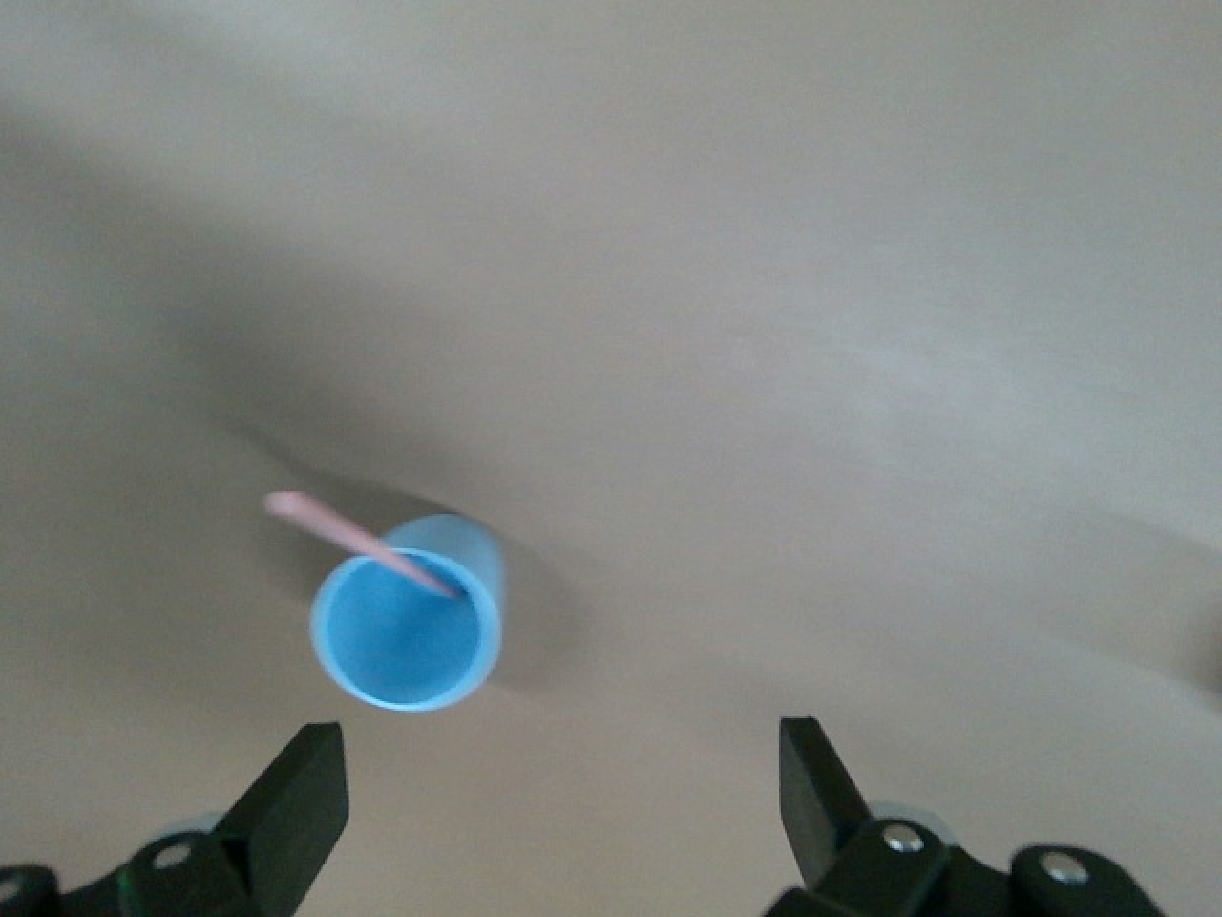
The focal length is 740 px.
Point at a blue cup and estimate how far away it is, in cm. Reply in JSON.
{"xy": [405, 648], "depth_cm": 38.6}
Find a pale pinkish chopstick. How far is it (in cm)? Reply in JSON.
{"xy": [375, 549], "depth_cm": 34.3}
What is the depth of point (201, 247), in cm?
39.0
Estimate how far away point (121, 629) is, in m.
0.433
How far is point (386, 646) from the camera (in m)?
0.379
